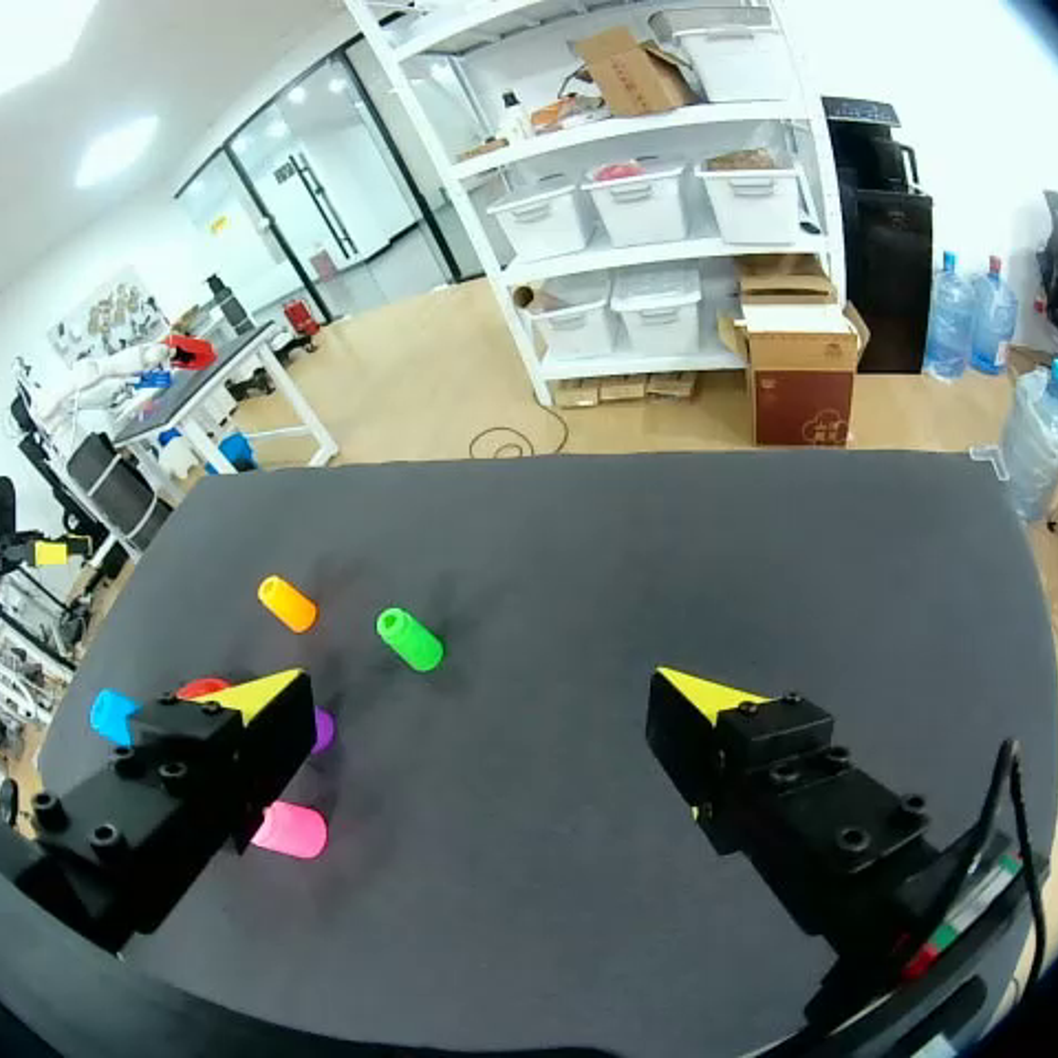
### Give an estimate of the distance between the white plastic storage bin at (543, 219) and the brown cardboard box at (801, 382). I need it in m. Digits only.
0.966

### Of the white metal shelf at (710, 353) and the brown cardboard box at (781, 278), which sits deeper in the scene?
white metal shelf

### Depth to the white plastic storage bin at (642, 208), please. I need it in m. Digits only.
1.135

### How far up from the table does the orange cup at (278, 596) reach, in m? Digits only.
0.053

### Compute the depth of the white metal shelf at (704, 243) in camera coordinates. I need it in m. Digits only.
1.125

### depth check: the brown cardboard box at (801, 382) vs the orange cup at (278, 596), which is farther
brown cardboard box

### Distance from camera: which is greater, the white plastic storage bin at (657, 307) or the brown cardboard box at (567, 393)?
brown cardboard box

